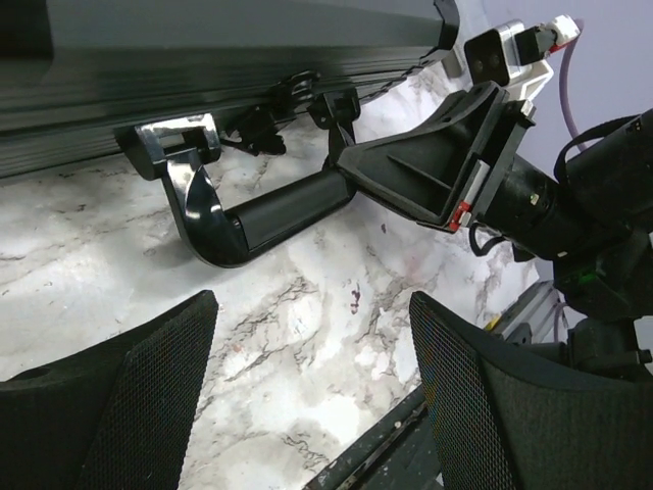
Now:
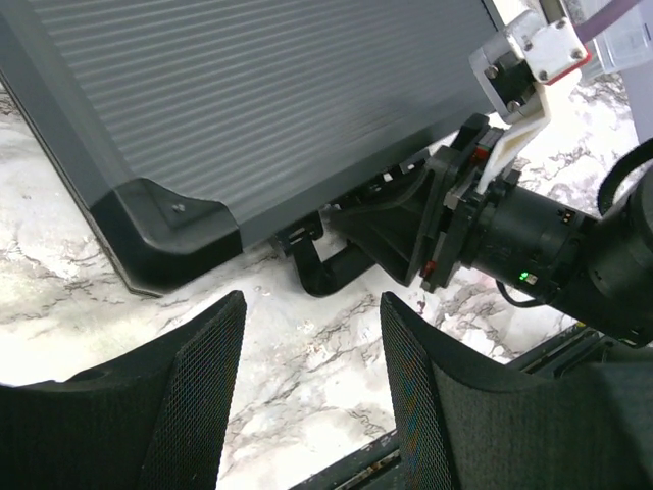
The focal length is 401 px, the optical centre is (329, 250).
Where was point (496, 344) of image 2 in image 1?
hidden
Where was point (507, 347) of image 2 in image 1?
hidden
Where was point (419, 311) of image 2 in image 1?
[355, 303]
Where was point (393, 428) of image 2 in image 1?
[336, 455]
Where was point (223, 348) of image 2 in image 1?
on the gripper
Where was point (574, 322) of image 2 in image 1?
[486, 324]
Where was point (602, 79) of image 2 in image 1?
hidden
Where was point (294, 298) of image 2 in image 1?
[204, 272]
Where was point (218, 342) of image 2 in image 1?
on the gripper
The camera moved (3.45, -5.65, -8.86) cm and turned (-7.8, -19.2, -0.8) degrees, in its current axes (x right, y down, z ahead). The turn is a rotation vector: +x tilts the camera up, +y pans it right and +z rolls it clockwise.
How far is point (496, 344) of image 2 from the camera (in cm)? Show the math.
Same point in image 1: hidden, so can't triangulate
Depth by eye ~ 41.8 cm
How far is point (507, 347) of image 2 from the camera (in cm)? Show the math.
Same point in image 1: hidden, so can't triangulate
Depth by eye ~ 42.6 cm
